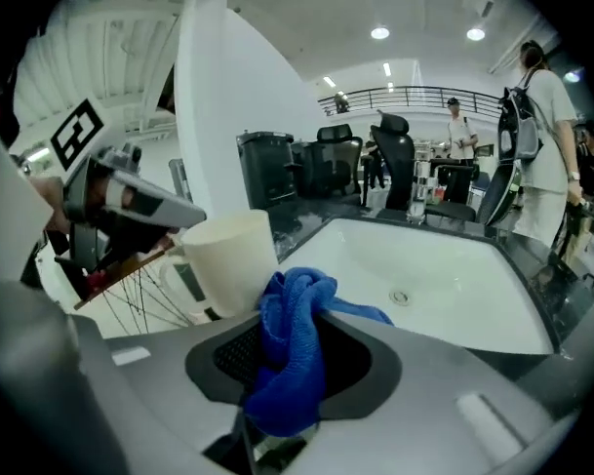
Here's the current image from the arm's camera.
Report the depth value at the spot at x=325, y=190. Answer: 1409 mm
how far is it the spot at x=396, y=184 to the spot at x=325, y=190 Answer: 707 mm
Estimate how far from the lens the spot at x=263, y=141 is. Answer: 1029 mm
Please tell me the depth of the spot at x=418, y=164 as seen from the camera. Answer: 282 mm
